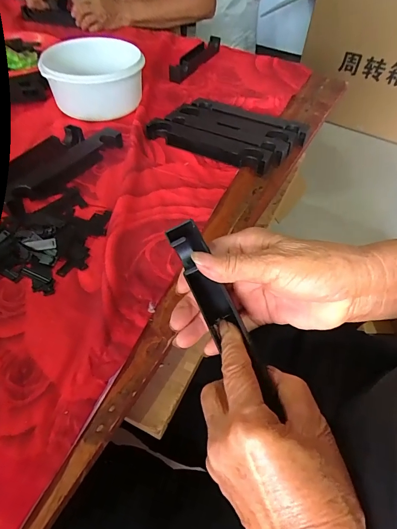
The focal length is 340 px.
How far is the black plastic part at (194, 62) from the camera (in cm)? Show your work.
Edges: (169, 79), (220, 39)
Physical size: about 13.5 cm
Size in the image = sqrt((220 - 169)^2 + (79 - 39)^2) = 65 px
Distance from the camera = focal length * physical size / size in the image = 340 * 13.5 / 65 = 70.6 cm
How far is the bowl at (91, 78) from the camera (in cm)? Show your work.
Edges: (38, 64), (145, 64)
Physical size: about 18.2 cm
Size in the image = 145 - 38 = 107 px
Distance from the camera = focal length * physical size / size in the image = 340 * 18.2 / 107 = 57.8 cm
